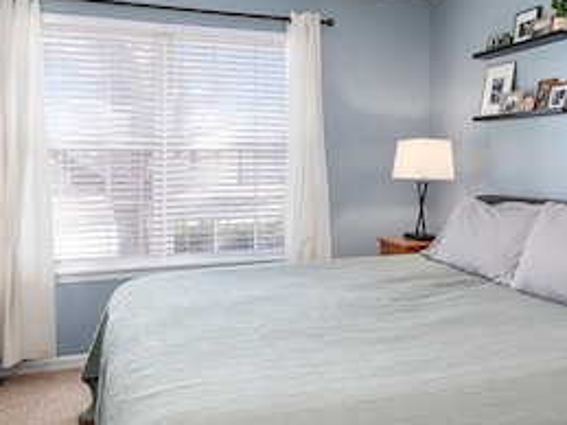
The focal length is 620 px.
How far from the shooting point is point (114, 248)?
408cm

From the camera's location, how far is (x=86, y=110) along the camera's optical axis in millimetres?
3949

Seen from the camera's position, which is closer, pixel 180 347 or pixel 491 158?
pixel 180 347

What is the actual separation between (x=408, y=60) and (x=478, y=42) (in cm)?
71

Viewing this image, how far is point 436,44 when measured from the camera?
4.39 meters

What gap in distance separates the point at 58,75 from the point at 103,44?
0.32m

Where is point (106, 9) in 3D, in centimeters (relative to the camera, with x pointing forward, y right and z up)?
(390, -106, 126)

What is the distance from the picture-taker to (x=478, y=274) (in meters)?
2.88

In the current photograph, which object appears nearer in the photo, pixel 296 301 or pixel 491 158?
pixel 296 301

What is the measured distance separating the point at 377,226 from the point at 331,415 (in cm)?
321

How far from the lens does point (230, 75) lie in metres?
4.15

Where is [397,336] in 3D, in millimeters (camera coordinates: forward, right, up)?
(1956, 372, -386)

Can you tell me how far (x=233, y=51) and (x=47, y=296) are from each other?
1868mm

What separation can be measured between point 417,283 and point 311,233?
5.05 ft

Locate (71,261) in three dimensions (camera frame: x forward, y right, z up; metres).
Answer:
(4.01, -1.24, -0.28)

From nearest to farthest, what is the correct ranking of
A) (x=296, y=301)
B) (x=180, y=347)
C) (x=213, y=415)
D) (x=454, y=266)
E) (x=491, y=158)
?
(x=213, y=415) → (x=180, y=347) → (x=296, y=301) → (x=454, y=266) → (x=491, y=158)

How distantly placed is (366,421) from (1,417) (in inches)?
99.1

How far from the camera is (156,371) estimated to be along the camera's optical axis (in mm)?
1709

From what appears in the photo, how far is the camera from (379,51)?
4.38 metres

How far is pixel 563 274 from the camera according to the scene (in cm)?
227

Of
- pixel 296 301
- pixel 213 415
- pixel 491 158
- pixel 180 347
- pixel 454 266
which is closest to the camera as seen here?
pixel 213 415

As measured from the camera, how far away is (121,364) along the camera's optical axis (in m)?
1.92
